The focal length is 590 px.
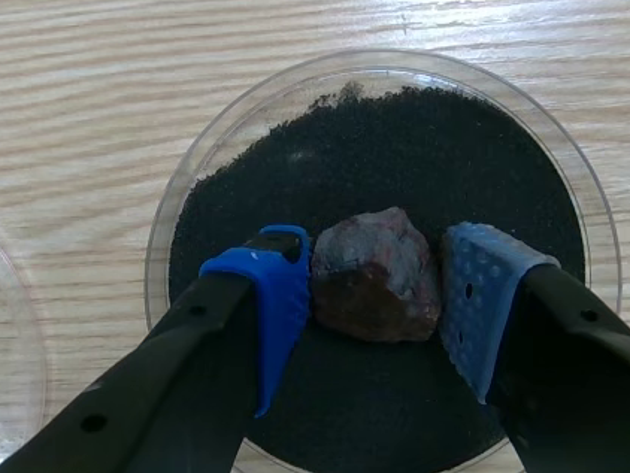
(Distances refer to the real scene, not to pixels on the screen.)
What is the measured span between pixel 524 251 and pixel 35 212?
0.338ft

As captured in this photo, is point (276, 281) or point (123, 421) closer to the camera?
point (123, 421)

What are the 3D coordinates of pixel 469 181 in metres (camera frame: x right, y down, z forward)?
(0.032, -0.011, 0.121)

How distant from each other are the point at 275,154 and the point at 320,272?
0.030 m

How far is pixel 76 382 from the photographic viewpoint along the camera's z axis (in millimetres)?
128

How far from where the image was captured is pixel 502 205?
0.396ft

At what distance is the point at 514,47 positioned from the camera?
0.122 m

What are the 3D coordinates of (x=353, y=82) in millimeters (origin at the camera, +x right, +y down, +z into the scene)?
(8, -32, 122)

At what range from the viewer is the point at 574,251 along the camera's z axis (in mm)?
122

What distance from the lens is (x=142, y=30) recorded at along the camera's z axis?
12.3 cm

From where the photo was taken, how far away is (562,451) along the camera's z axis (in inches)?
3.88

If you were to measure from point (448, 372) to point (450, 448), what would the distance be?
0.055ft

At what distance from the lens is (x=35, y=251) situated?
12.6cm

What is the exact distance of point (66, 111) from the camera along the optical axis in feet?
0.408

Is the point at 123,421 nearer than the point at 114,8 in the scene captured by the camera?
Yes

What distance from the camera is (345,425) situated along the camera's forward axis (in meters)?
0.124

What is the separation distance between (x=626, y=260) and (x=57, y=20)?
0.130 m

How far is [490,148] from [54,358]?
0.104 meters

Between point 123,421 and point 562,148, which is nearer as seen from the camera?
point 123,421

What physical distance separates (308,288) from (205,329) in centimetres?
4.5

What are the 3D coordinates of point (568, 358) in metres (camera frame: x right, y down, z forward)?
(0.042, 0.020, 0.096)
